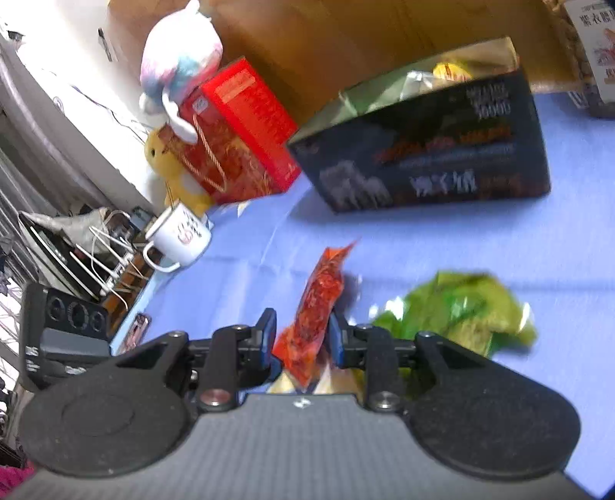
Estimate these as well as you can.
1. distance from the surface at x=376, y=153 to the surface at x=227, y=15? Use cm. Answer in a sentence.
The surface at x=376, y=153 and the surface at x=227, y=15 are 34.7 centimetres apart.
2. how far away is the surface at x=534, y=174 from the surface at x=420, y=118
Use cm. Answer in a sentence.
The estimated distance from the surface at x=534, y=174 to the surface at x=420, y=118 is 8.1 centimetres.
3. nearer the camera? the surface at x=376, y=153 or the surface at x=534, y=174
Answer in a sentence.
Between the surface at x=376, y=153 and the surface at x=534, y=174, the lens is nearest to the surface at x=534, y=174.
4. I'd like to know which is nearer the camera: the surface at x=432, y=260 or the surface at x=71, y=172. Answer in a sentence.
Measured from the camera, the closer of the surface at x=432, y=260 and the surface at x=71, y=172 is the surface at x=432, y=260.
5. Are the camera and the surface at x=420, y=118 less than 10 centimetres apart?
no
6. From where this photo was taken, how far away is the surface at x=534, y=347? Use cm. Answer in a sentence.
The distance from the camera to the surface at x=534, y=347 is 8.6 centimetres.
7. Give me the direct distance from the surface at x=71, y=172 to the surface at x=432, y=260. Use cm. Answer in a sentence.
The vector from the surface at x=71, y=172 to the surface at x=432, y=260 has a length of 111.8 centimetres.
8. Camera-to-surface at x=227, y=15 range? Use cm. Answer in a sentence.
The depth of the surface at x=227, y=15 is 31.6 centimetres.
